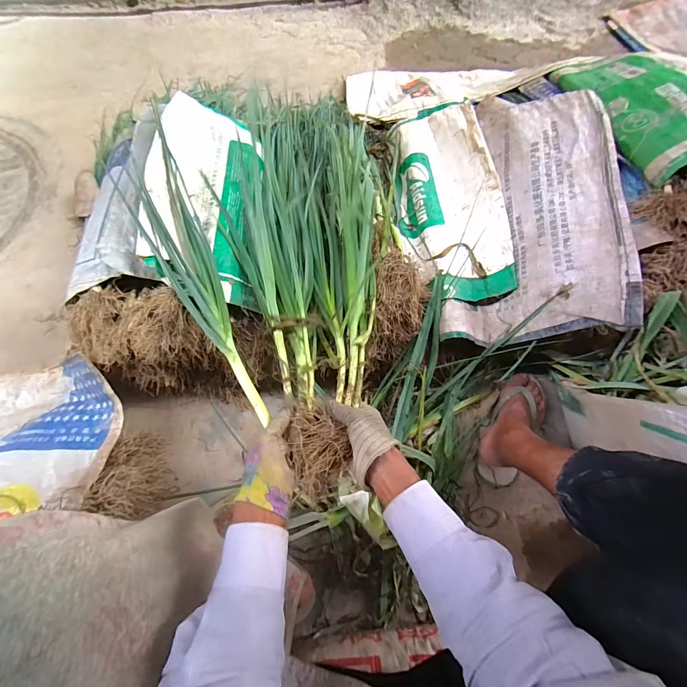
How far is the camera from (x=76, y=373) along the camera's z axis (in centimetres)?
72.0

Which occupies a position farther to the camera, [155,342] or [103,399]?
[103,399]

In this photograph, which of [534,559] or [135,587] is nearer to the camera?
[135,587]

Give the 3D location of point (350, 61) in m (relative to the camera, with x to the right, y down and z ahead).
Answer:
(0.026, -1.102, 1.336)

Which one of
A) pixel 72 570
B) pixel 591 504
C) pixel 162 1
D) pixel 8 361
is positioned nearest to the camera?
pixel 72 570

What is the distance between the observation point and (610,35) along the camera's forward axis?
1446 mm

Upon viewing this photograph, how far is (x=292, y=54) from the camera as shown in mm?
1367

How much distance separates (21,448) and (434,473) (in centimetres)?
80.7

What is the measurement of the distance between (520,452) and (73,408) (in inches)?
34.63

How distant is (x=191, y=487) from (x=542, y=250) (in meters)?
0.841

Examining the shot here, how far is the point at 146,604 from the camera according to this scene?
34.4cm

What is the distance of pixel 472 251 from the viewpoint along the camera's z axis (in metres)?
0.730

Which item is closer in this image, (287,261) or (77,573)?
(77,573)

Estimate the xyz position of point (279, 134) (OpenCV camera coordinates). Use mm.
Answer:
(-182, -596, 971)

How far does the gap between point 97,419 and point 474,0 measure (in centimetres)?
212.1

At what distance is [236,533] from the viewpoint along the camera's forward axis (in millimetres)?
371

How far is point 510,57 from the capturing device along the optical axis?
136.4 centimetres

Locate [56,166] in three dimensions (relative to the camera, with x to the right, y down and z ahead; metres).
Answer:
(-0.894, -0.549, 1.062)

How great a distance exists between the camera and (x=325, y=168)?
0.834m

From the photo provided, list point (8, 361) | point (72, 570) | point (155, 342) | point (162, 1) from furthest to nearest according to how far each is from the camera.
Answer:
point (162, 1) → point (8, 361) → point (155, 342) → point (72, 570)

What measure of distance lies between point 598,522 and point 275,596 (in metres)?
0.388

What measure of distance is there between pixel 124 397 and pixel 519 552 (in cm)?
87.1

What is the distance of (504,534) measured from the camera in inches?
26.82
